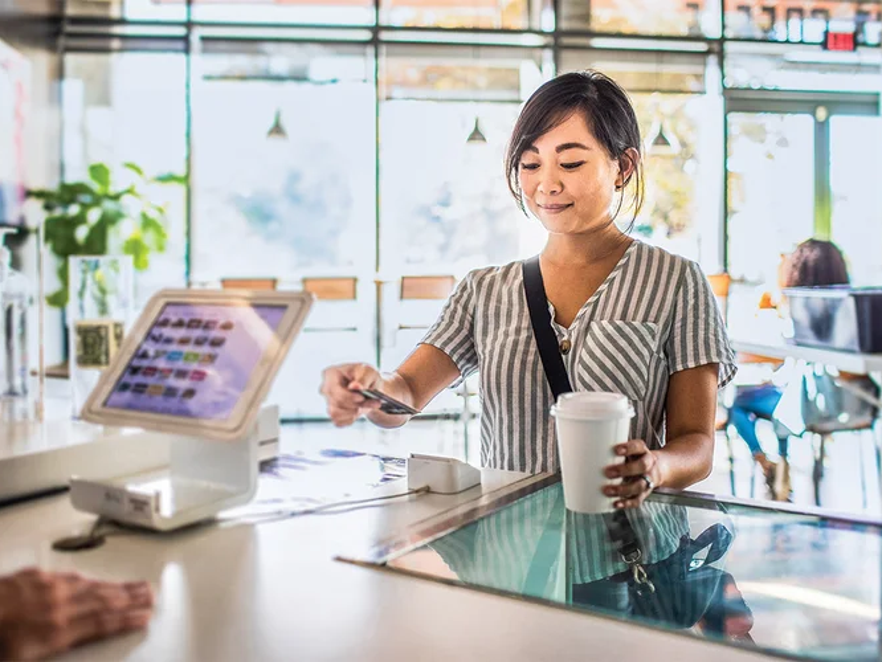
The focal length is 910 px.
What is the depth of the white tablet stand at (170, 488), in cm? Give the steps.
Opposite edges: (71, 503), (280, 431)
Physical size ~ 28.6 cm
Apparent size = sqrt((280 - 71)**2 + (503 - 431)**2) = 221 px
Depth = focal length * physical size / apparent size = 910 * 28.6 / 221 = 117.8 cm
